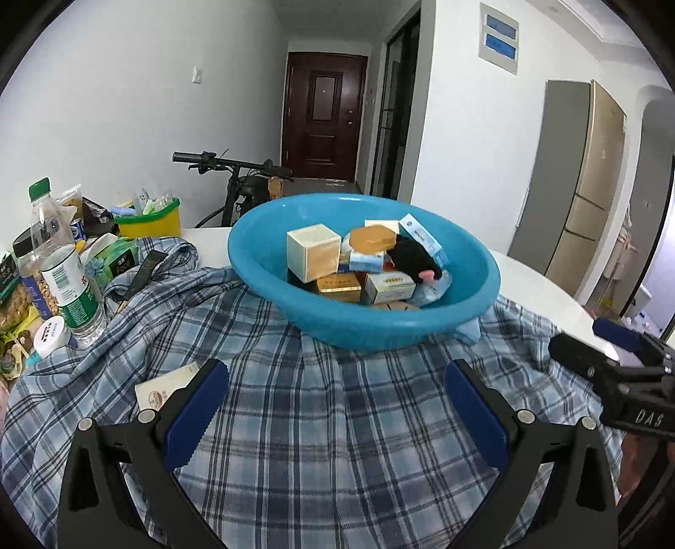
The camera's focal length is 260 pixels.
measured depth of point 481,258:
0.31m
3D distance between point 533,229 and point 422,439:
1.94m
depth order point 319,116 vs point 533,229 - farther:
point 319,116
camera depth of point 422,439:
0.20m
point 432,209 depth (from camera):
1.62m
